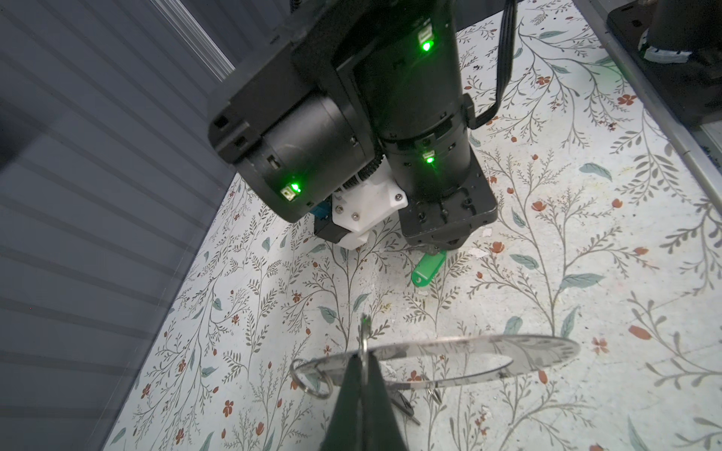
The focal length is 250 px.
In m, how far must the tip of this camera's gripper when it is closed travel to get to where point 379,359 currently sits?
0.015

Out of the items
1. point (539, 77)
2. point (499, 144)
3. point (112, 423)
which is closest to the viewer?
point (499, 144)

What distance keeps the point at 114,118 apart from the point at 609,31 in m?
0.787

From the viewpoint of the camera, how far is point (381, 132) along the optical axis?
14.9 centimetres

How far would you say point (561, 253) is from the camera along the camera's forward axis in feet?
0.736

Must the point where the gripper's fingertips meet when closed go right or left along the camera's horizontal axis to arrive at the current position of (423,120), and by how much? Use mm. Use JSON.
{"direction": "right", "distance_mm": 34}

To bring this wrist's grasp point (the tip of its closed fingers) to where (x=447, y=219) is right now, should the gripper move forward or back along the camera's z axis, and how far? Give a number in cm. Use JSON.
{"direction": "forward", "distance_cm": 8.4}

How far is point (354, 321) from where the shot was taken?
0.286 metres

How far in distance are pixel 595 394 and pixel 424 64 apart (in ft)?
0.751

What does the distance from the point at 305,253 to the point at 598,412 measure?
1.077 ft

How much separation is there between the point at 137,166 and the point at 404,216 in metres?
0.565

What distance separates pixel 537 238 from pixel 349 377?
0.235 m

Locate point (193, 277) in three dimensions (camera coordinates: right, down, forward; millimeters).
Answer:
(-324, 94, 489)

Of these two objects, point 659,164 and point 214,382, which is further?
point 214,382

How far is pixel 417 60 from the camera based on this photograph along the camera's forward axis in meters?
0.114

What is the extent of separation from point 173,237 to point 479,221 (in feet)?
1.959

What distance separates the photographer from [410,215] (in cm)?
19.2

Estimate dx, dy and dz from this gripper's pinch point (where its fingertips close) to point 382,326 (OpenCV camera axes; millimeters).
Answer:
(24, 48, 174)

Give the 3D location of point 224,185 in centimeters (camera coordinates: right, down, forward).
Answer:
(-35.1, -9.7, 64.9)

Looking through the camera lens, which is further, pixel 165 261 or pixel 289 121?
pixel 165 261

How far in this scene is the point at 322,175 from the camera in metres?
0.123

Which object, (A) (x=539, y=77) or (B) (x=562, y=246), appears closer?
(B) (x=562, y=246)

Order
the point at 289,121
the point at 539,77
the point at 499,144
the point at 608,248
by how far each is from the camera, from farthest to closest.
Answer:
the point at 539,77 → the point at 499,144 → the point at 608,248 → the point at 289,121

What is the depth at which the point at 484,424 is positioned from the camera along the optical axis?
0.193m

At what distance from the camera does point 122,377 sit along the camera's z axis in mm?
437

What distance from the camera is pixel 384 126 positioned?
14.3 centimetres

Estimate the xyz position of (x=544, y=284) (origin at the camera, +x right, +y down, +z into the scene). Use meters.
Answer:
(0.158, 0.048, 0.219)
